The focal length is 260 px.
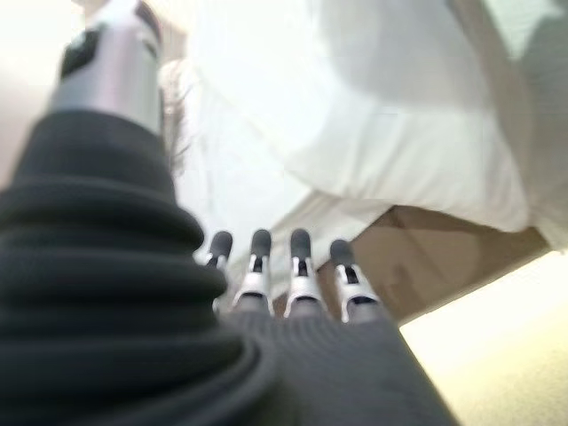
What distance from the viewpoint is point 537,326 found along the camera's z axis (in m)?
0.43

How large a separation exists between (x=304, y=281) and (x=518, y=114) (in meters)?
0.26

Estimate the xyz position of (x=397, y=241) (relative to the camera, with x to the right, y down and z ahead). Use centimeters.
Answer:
(22.7, 4.3, 44.2)

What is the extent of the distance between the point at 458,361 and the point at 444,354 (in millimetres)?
24

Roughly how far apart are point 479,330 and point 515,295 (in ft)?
0.28

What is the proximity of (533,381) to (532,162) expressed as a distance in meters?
0.41

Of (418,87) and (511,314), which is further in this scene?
(511,314)

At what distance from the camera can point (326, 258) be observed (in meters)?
0.54

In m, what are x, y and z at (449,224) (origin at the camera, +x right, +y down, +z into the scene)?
(0.278, 0.011, 0.389)

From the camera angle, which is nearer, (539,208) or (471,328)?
(539,208)

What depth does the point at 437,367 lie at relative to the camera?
51.7cm

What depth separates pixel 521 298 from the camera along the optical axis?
450 millimetres

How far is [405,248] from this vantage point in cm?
43.0

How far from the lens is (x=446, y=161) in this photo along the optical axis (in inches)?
10.94

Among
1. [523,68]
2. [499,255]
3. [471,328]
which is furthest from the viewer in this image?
[471,328]

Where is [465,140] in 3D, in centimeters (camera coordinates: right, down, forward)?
(20.2, -7.5, 26.0)

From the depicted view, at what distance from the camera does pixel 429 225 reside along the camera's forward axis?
407 millimetres

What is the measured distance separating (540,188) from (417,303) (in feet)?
0.74

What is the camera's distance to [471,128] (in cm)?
25.2

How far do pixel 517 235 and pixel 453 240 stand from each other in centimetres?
7.0

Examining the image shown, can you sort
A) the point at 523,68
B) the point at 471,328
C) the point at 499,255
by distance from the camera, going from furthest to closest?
the point at 471,328 > the point at 499,255 > the point at 523,68

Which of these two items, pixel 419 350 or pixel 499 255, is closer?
pixel 499 255

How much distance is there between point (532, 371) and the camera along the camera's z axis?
0.42 m
